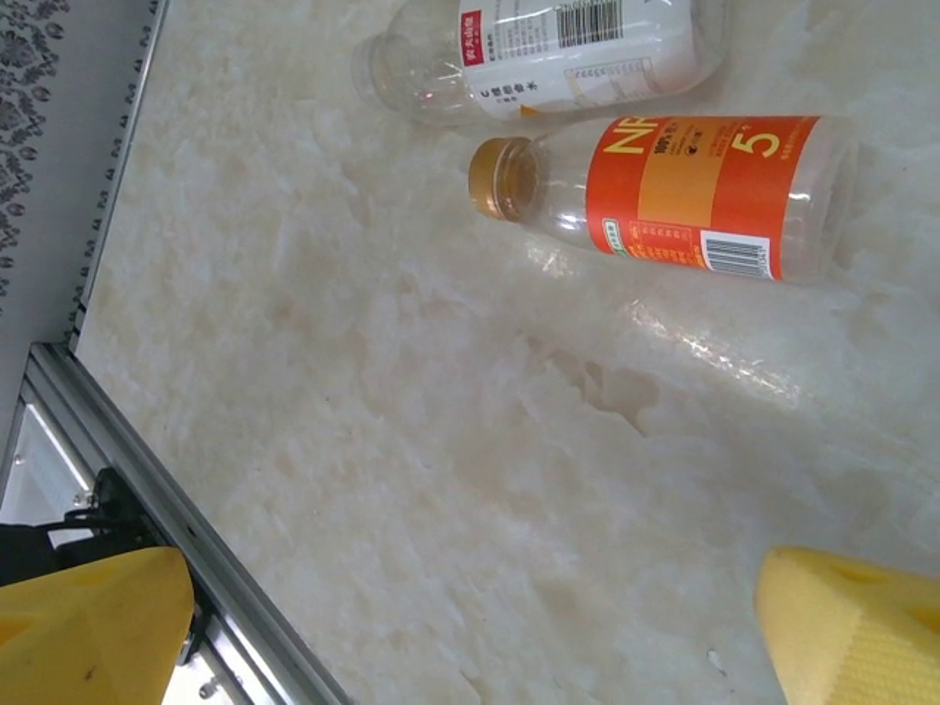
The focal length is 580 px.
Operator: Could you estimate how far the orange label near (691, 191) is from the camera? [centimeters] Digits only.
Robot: 20.7
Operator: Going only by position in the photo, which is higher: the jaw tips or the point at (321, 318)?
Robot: the point at (321, 318)
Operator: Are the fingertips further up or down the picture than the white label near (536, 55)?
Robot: down
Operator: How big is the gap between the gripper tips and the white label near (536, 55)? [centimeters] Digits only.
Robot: 23.1
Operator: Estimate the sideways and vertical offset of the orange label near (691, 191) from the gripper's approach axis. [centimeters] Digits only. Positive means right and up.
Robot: [7.9, 3.7]
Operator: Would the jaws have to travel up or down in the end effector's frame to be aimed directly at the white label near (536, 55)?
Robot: up
